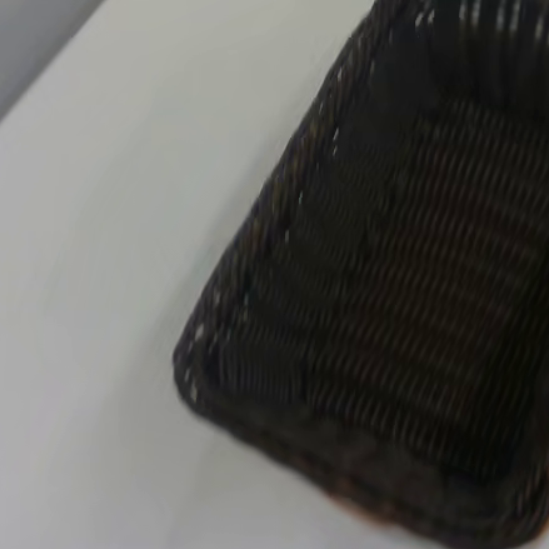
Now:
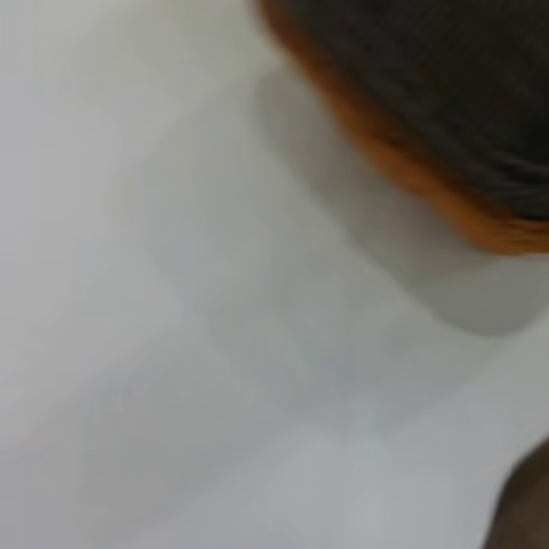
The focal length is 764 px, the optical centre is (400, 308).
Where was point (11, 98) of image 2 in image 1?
[81, 522]
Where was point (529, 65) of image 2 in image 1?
[463, 310]
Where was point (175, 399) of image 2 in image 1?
out of view
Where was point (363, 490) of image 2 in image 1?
out of view
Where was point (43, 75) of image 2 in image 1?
[96, 492]
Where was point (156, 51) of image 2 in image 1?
[173, 432]
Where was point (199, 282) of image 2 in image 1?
out of view
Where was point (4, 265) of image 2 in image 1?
out of view
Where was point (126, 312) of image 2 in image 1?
out of view
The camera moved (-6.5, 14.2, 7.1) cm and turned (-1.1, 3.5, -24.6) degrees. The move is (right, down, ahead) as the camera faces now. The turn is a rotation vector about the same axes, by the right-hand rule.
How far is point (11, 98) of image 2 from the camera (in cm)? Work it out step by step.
Same point in image 1: (81, 522)
Lens distortion: too large to triangulate
Depth by eye: about 42.9 cm
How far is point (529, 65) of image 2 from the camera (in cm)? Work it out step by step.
Same point in image 1: (463, 310)
Lens distortion: small
With the camera's turn undone = (463, 310) rotated by (1.1, -3.5, 24.6) degrees = (414, 312)
Shift in y = 312 - 65 = 247 px
Pixels from centre = 312 - 308 = 4 px
Depth = (focal length * move down - pixels from centre * move ahead) / shift = (764 * 14.2 - 4 * 7.1) / 247 = (10848.8 - 28.4) / 247 = 10820.4 / 247 = 43.8 cm
